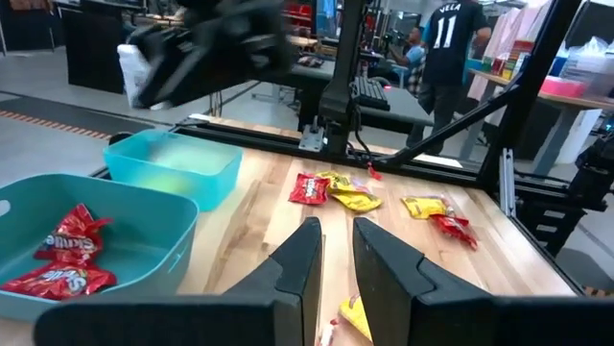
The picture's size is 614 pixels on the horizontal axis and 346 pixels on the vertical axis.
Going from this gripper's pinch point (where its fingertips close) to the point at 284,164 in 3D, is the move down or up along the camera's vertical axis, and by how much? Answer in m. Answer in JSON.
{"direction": "up", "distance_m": 0.043}

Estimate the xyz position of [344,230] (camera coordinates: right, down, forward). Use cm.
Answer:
(5.5, 8.5, 49.0)

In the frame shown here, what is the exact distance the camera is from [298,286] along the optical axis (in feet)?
0.200

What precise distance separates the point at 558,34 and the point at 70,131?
10.706 ft

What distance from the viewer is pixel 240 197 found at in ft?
1.728

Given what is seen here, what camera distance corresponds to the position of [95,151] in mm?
2404

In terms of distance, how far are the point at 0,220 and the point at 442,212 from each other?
24.22 inches

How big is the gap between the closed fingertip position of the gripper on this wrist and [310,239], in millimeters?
27

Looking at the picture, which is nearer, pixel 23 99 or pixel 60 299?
pixel 60 299

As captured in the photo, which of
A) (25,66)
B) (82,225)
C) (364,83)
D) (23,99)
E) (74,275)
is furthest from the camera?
(25,66)

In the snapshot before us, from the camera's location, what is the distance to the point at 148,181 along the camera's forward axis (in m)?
0.464

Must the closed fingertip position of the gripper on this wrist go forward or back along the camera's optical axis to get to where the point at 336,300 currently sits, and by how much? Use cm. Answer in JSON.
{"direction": "forward", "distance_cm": 25.1}

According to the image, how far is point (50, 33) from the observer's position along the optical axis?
469.7 centimetres

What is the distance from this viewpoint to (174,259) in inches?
11.34

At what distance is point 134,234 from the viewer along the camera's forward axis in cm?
37.5

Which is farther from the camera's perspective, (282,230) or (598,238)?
(598,238)

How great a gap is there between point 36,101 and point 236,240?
12.719 ft

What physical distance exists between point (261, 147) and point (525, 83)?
56.6cm

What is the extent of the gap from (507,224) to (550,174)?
7.243 feet

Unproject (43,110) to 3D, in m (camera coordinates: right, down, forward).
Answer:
(-2.551, -0.630, 2.947)

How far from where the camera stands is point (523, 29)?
8.634ft

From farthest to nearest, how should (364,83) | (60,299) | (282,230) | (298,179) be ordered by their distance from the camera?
(364,83) → (298,179) → (282,230) → (60,299)

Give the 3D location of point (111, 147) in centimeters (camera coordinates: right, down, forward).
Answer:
(-30.3, -4.3, 47.2)

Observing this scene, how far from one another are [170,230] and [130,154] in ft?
0.730

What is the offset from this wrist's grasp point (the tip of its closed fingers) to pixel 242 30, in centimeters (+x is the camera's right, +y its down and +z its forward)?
(-6.5, -13.8, 14.3)

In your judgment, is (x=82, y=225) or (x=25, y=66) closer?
(x=82, y=225)

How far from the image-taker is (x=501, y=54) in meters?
2.481
